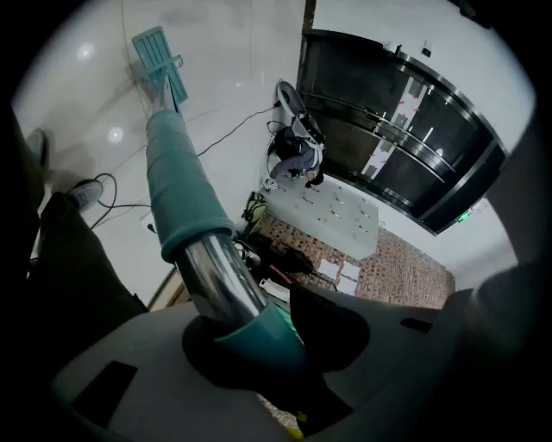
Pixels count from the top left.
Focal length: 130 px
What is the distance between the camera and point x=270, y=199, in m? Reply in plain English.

Relative to the camera, point x=270, y=199 sits at a depth of 1.61 m.

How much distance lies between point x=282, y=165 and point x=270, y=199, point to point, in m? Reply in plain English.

Between point x=282, y=165 and point x=270, y=199, the distance is 0.46 m.

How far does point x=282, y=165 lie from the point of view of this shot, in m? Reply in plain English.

The camera sees point x=282, y=165 at a depth of 1.30 m.

